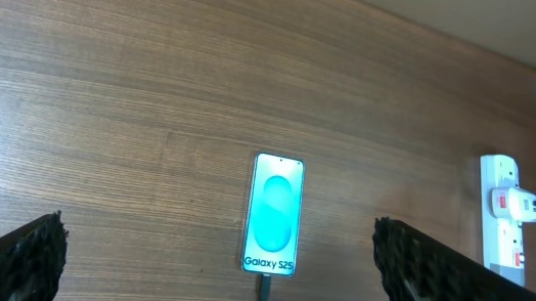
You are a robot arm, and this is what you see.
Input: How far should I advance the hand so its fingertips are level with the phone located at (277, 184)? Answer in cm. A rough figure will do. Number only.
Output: 28
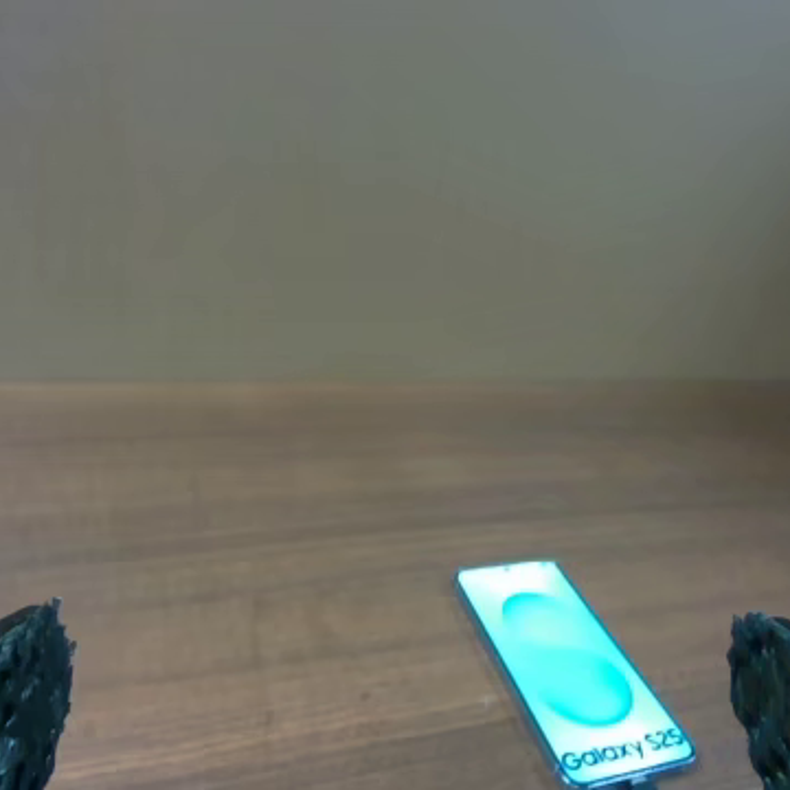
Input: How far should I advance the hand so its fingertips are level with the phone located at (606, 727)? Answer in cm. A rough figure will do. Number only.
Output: 16
